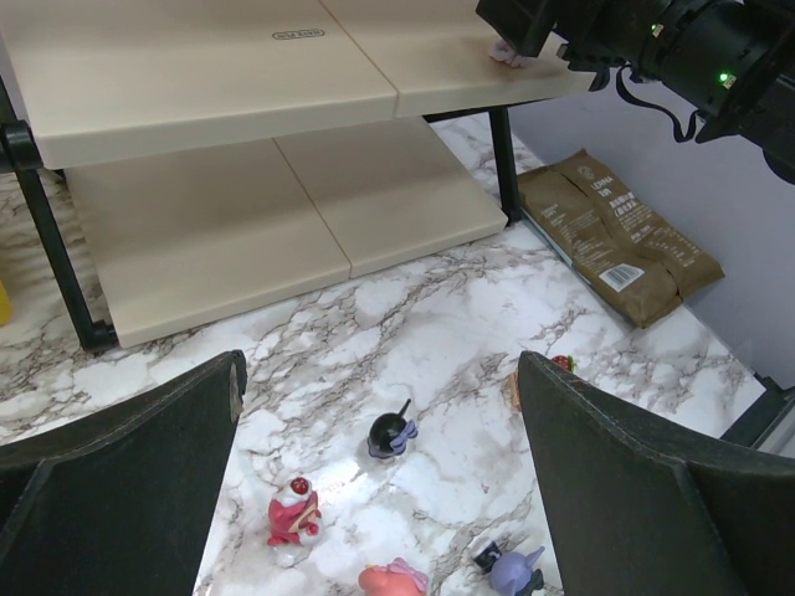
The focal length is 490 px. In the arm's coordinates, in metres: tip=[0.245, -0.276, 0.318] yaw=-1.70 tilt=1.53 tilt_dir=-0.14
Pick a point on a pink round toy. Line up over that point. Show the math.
Pink round toy: at (399, 577)
Spot straight below the gripper: (295, 551)
Error right in the image ~ 0.072 m
Error up in the image ~ -0.023 m
Image right, in the arm's axes = (cos(yaw), sin(yaw)) = (cos(-1.70), sin(-1.70)) = (-0.129, -0.992)
Image up, in the arm's axes = (-sin(yaw), cos(yaw)) = (0.992, -0.129)
Move = error right * image right + error up * image up = 0.072 * (-0.129, -0.992) + (-0.023) * (0.992, -0.129) = (-0.032, -0.068) m
New position = tip + move = (0.245, -0.276) + (-0.032, -0.068) = (0.213, -0.344) m
Distance to move = sqrt((-0.032)**2 + (-0.068)**2) = 0.075 m
Lined up before moving (within 0.02 m)? 0.075 >= 0.02, so no
